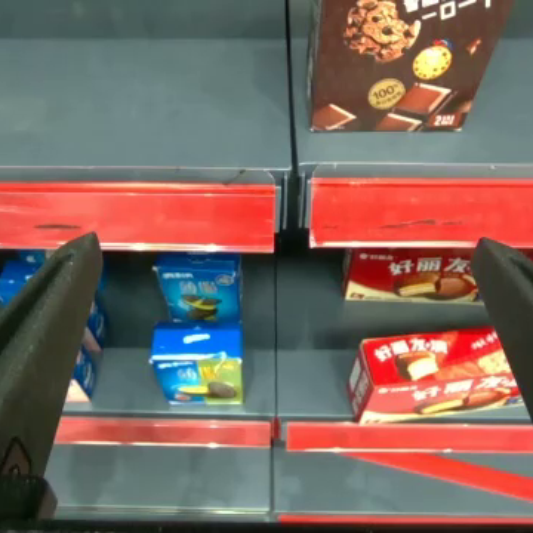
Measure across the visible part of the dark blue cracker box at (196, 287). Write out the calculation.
Physical size ≈ 9.3 cm
Opposite edges: (162, 287), (240, 287)
Apparent size = 240 - 162 = 78 px
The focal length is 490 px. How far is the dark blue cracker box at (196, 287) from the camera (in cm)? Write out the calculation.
Depth = focal length × physical size / apparent size = 490 × 9.3 / 78 = 58.4 cm
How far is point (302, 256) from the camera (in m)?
0.702
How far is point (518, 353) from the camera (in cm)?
10.3
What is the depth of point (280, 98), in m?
0.303
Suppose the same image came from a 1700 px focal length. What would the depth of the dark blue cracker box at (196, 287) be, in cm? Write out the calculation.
Depth = focal length × physical size / apparent size = 1700 × 9.3 / 78 = 202.7 cm
